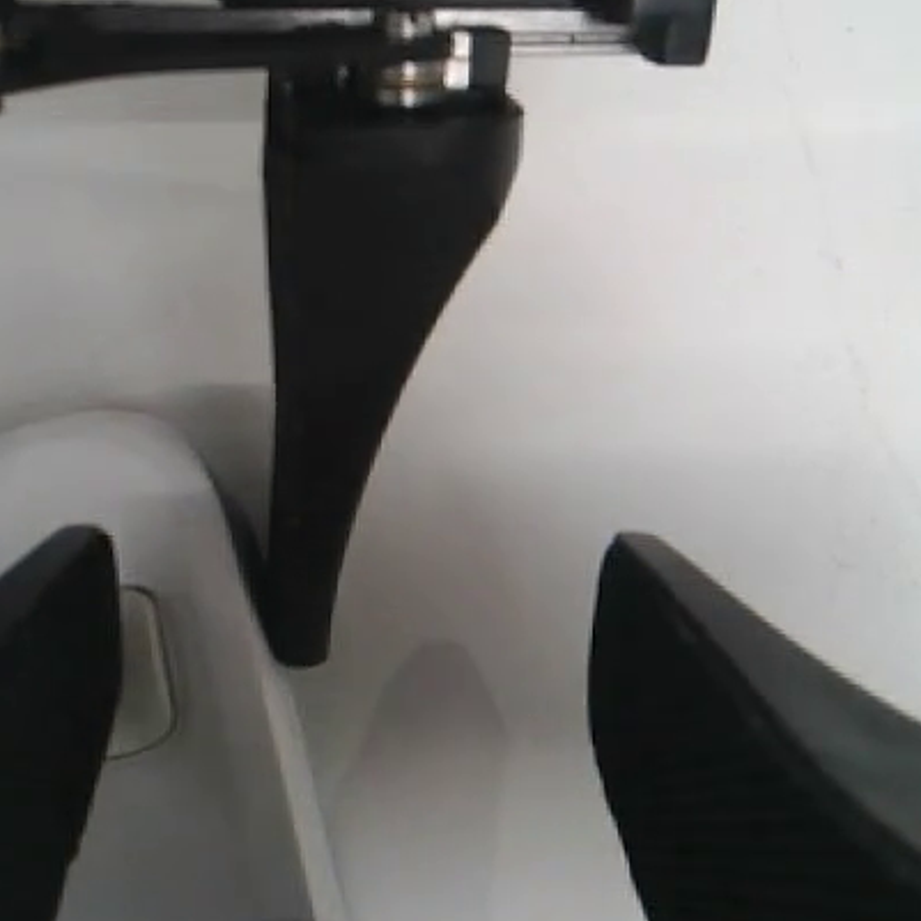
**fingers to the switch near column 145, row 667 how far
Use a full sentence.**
The separation between the fingertips and the switch near column 145, row 667 measures 0.024 meters.

